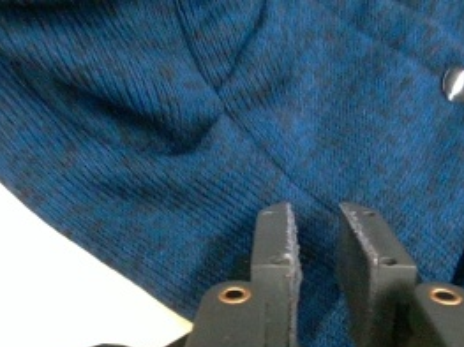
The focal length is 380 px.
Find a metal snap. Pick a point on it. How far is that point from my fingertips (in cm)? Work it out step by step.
Where the fingertips would meet: at (315, 237), depth: about 11.4 cm
Metal snap: at (459, 85), depth: about 15.7 cm
Ahead = object depth - fingertip depth = 15.7 - 11.4 = 4.3 cm
Right of the fingertips: about 6.3 cm
Down from the fingertips: about -6.0 cm
Distance = sqrt(ahead^2 + right^2 + down^2) = sqrt(4.3^2 + 6.3^2 + (-6.0)^2) = 9.7 cm
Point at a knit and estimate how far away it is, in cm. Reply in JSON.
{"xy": [350, 115], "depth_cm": 14.2}
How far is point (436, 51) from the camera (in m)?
0.160
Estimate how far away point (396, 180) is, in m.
0.132
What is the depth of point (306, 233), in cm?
12.0
